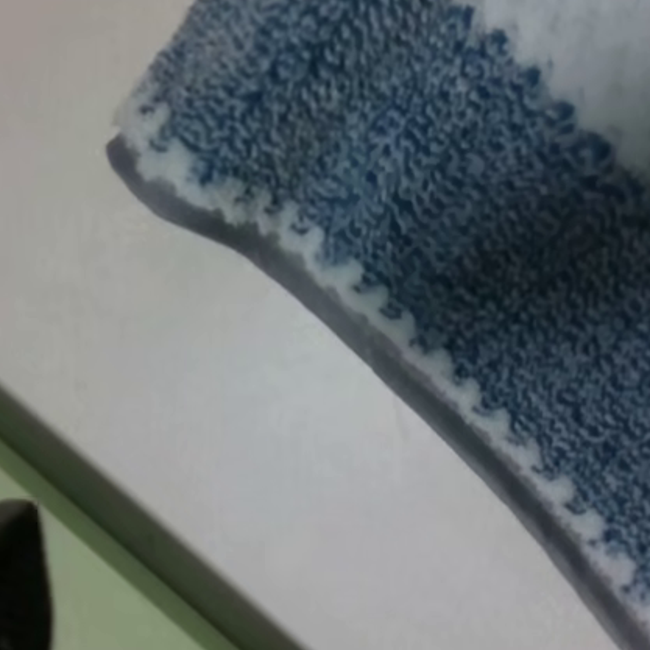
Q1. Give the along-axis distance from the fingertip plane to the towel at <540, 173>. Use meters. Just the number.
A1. 0.070

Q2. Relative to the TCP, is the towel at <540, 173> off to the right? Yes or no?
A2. Yes

